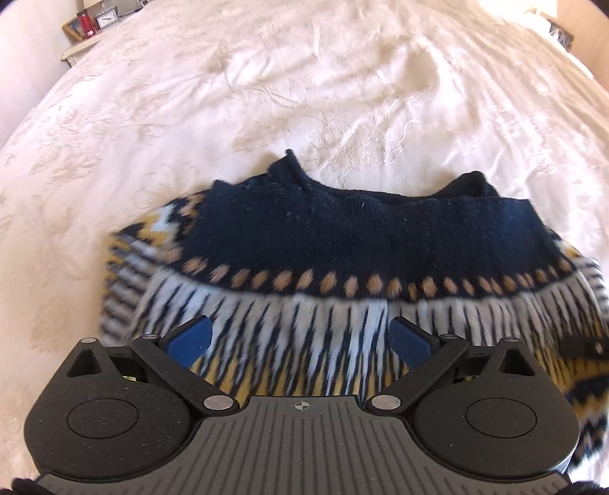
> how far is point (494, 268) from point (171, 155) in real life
11.8 inches.
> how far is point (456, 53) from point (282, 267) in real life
20.8 inches.
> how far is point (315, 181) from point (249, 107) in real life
5.0 inches.
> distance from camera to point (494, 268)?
7.1 inches.
